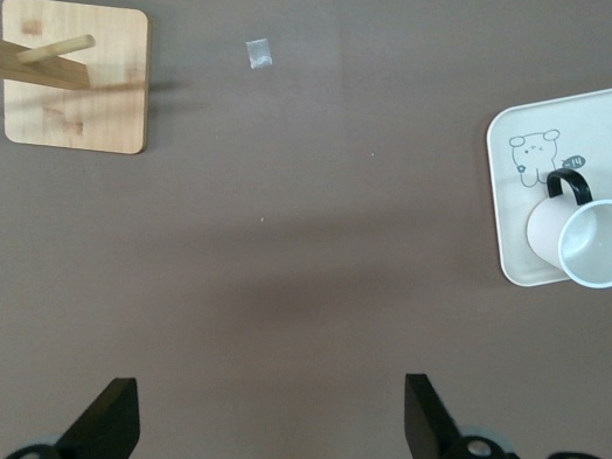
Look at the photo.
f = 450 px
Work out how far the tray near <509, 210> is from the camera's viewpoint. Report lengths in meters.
0.544 metres

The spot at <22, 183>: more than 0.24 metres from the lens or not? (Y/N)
Y

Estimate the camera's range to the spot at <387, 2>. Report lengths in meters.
0.495 metres

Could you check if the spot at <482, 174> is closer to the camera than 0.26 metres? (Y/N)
N

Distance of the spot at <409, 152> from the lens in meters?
0.530 metres

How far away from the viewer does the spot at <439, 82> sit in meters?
0.513 metres

